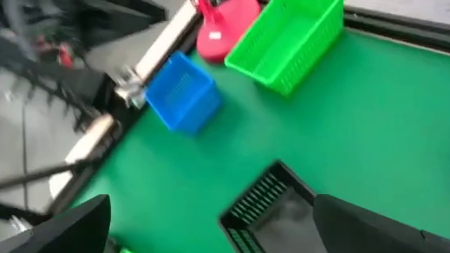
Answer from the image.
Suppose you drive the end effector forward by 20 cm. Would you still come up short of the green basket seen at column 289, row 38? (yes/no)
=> Yes
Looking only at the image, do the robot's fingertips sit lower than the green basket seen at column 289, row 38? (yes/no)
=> Yes.
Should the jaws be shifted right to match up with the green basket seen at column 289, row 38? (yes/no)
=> Yes
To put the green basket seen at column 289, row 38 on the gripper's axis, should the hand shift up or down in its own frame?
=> The gripper should go up.
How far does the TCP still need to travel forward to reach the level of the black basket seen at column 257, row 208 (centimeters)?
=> Looks like 22.9 cm.
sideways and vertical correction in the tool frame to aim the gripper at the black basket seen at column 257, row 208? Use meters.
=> The gripper should go 0.085 m right and 0.137 m down.
